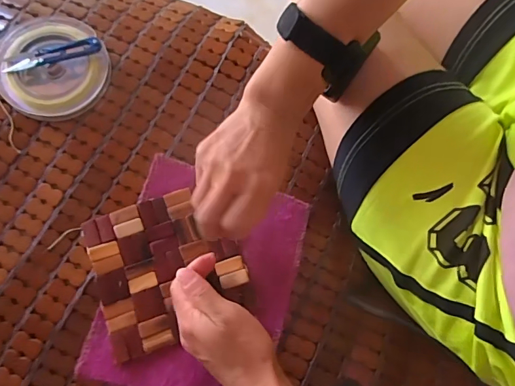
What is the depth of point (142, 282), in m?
0.400
